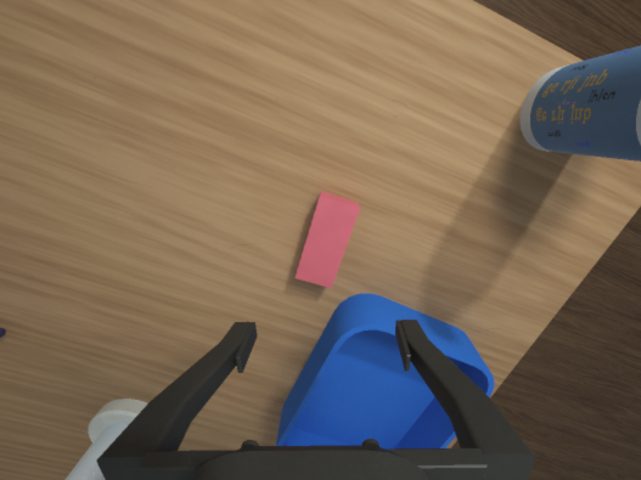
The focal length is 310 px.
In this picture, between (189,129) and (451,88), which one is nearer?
(451,88)

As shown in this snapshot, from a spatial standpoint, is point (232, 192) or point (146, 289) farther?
point (146, 289)

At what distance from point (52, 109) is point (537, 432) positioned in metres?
2.290

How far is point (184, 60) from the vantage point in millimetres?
261

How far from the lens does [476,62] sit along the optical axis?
251 millimetres

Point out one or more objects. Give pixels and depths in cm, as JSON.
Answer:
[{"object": "block", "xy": [327, 240], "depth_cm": 28.0}, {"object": "bin", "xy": [374, 382], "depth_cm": 35.9}, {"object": "bottle", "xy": [639, 103], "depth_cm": 15.6}]

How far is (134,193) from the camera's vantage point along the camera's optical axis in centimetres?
29.8

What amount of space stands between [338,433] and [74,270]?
357 millimetres

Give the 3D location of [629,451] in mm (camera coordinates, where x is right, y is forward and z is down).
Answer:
(1822, 1631, 1251)

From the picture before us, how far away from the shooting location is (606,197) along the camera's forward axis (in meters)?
0.280

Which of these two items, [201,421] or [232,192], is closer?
[232,192]

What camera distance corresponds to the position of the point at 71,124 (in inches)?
11.05

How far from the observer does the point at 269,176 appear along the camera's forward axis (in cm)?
28.8

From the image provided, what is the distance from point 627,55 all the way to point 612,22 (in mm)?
1263

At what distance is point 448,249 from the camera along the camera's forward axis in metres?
0.303

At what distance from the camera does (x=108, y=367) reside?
0.368 meters

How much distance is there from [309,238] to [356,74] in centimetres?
14.0

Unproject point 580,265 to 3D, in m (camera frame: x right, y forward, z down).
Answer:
(0.270, 0.303, 0.027)
